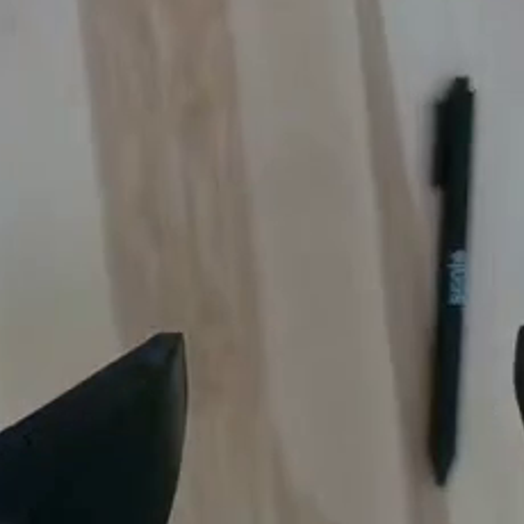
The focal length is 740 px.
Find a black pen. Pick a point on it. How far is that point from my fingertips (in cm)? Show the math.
Where the fingertips would meet: at (349, 363), depth ≈ 11.0 cm
Black pen: at (459, 103), depth ≈ 25.2 cm
Ahead = object depth - fingertip depth = 25.2 - 11.0 = 14.2 cm
Right of the fingertips ≈ 5.1 cm
Down from the fingertips ≈ -6.4 cm
Total distance = √(ahead² + right² + down²) = √(14.2² + 5.1² + (-6.4)²) = 16.4 cm
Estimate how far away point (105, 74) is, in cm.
22.1
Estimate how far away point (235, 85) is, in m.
0.234
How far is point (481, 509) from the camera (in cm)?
26.2
